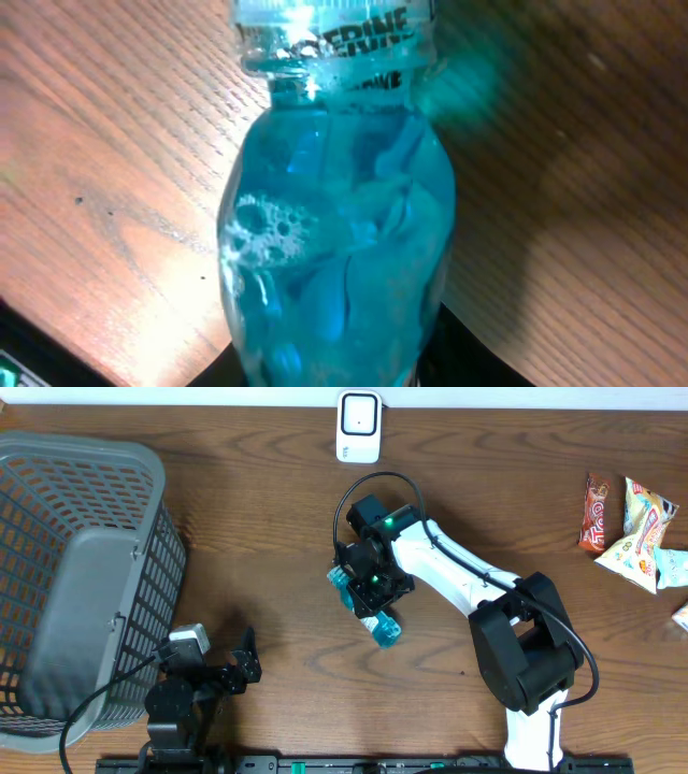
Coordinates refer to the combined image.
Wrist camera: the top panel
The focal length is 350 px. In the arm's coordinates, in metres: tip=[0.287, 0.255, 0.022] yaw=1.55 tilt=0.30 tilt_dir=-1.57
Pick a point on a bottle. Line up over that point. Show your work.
Bottle: pixel (334, 237)
Spot straight below the gripper: (369, 253)
Gap right in the picture ≈ 0.003 m
Gap up in the picture ≈ 0.036 m
Picture right, in the arm's axes = (cos(yaw), sin(yaw)) = (cos(1.55), sin(1.55)) = (0.021, 1.000)
Picture up, in the arm's axes = (-sin(yaw), cos(yaw)) = (-1.000, 0.021)
Move = gap right · picture right + gap up · picture up = 0.003 · (0.021, 1.000) + 0.036 · (-1.000, 0.021) = (-0.036, 0.004) m
Target = tip + move = (0.287, 0.255) + (-0.036, 0.004) = (0.251, 0.259) m
Length of the move = √((-0.036)² + 0.004²) = 0.036 m
Already lined up (within 0.02 m)? 0.036 ≥ 0.02, so no
